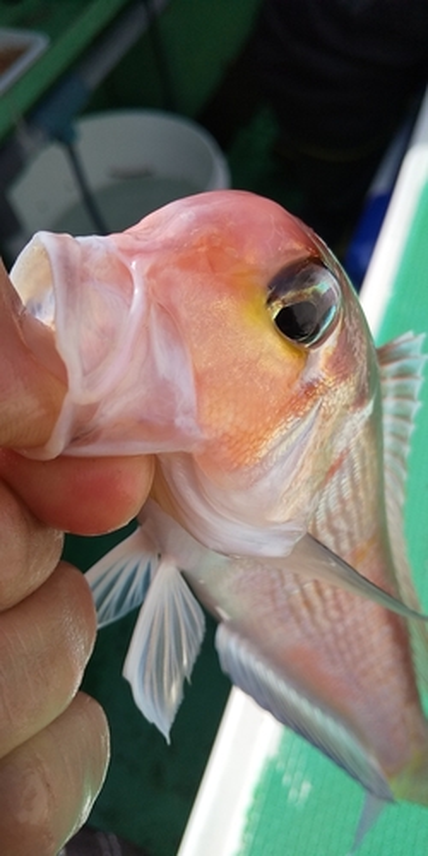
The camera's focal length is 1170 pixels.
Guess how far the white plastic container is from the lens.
about 1525 mm

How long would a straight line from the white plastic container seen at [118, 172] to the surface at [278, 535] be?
about 1097 mm

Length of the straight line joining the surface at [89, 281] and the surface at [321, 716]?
about 315 mm

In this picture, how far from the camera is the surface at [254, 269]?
about 450 mm

